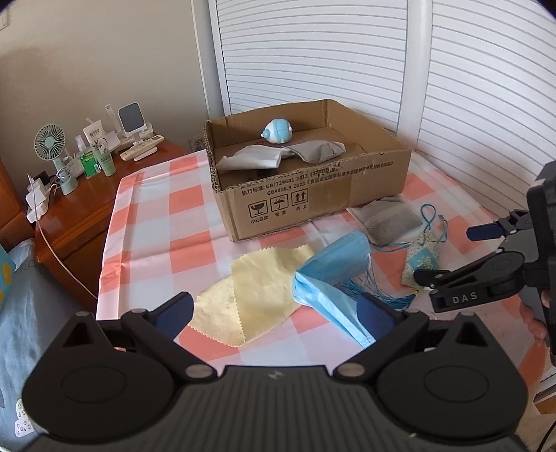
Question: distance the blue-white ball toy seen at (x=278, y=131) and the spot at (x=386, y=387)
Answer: 0.416 m

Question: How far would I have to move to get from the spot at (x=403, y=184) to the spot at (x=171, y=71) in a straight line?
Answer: 0.882 m

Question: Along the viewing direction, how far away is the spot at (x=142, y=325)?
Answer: 0.077 m

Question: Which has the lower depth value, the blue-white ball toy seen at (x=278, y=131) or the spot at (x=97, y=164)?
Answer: the blue-white ball toy seen at (x=278, y=131)

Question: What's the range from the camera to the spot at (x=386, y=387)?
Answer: 0.048 m

